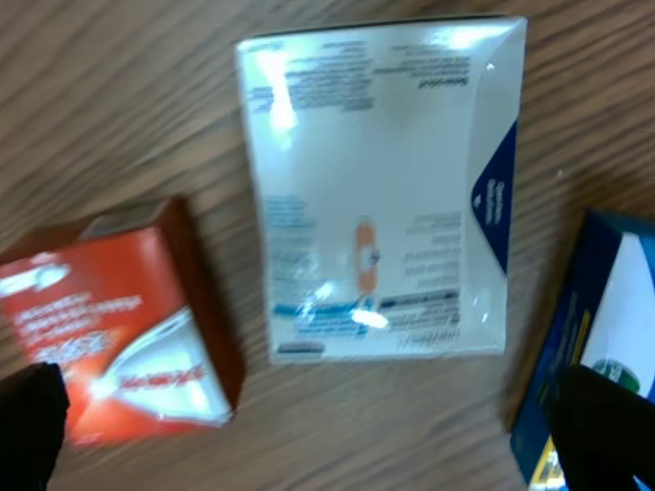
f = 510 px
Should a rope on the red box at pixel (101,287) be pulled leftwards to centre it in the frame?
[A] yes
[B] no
B
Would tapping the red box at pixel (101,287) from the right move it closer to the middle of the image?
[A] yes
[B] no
B
